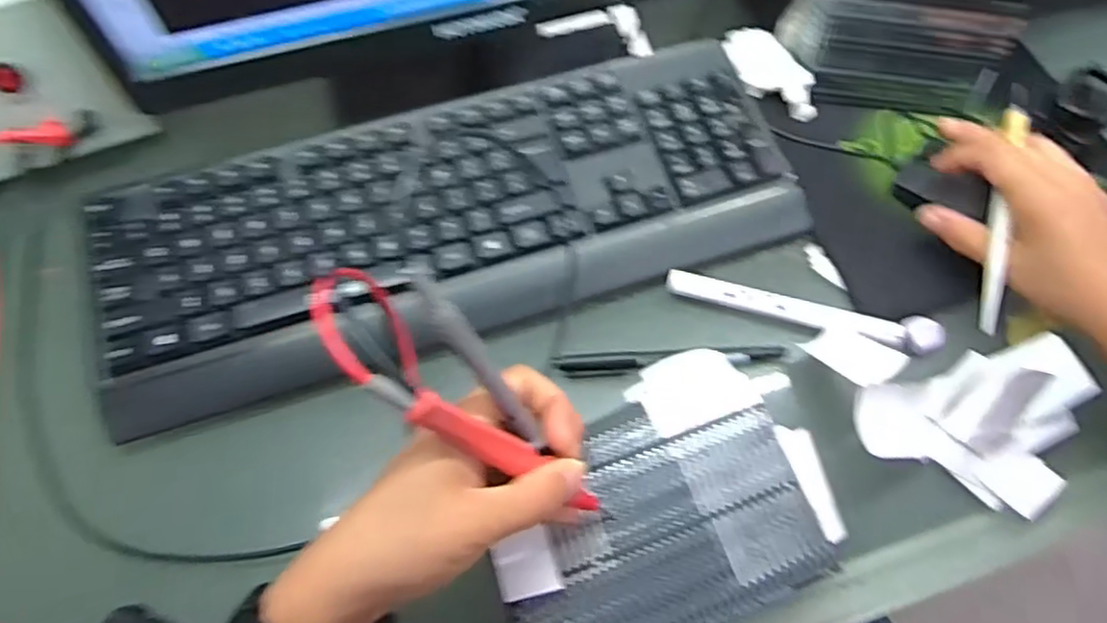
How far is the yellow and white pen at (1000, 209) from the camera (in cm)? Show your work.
Edges: (1018, 106), (983, 332)
Actual span across the line of sight ≈ 13.8 cm
Span in the image = sqrt((1018 - 983)^2 + (332 - 106)^2) = 229 px
Focal length ≈ 680 px
Distance = focal length * actual span / span in the image = 680 * 13.8 / 229 = 41.0 cm
